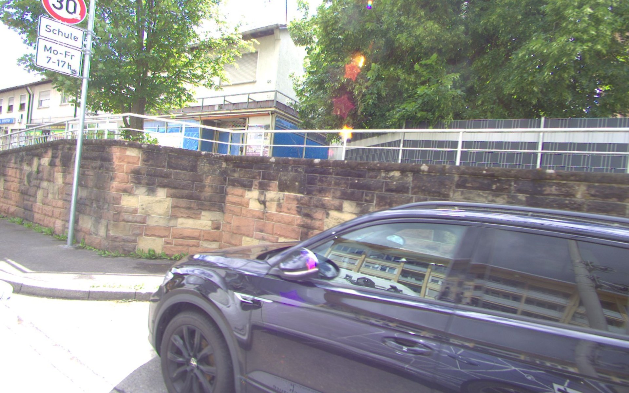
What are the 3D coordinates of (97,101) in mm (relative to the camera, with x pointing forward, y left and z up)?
(9560, 6449, 2963)

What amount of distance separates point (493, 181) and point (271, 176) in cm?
315

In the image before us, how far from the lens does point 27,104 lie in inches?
1121

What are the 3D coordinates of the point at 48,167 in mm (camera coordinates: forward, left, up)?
(6654, 5510, 742)

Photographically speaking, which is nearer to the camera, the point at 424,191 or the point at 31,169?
the point at 424,191

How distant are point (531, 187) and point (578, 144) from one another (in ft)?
10.4

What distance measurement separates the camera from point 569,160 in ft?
18.3

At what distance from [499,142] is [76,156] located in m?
7.73

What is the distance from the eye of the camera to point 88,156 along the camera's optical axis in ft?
18.8

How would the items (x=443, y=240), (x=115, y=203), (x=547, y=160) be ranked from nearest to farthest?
1. (x=443, y=240)
2. (x=115, y=203)
3. (x=547, y=160)

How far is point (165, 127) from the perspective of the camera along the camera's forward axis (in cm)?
2029

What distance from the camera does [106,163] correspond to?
18.0ft

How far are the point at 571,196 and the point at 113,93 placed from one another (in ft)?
39.1

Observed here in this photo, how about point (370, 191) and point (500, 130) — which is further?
point (370, 191)

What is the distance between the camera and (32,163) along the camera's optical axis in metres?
6.98

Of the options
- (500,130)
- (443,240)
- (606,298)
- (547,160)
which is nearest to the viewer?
(443,240)

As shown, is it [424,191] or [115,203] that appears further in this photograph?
[115,203]

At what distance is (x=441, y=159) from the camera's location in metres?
6.57

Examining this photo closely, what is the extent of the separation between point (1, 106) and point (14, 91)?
12.9ft

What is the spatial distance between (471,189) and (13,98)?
41.5 metres

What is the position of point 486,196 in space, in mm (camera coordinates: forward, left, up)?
(3659, -1931, 102)

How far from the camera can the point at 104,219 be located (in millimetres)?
5435

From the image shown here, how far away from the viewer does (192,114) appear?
1586cm
